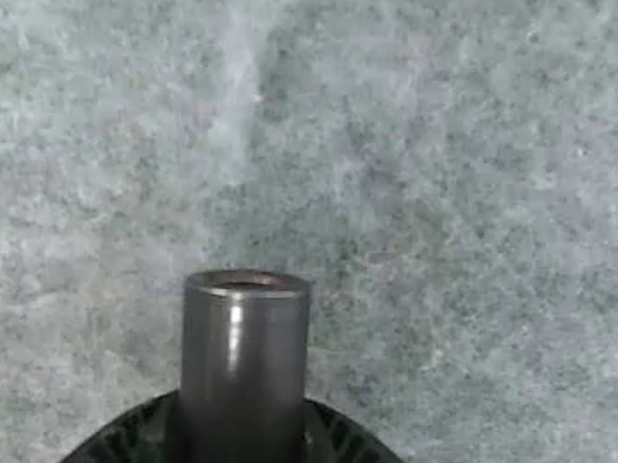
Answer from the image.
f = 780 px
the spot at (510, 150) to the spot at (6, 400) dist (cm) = 10.0
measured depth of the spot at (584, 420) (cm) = 14.6
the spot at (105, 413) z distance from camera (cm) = 13.1
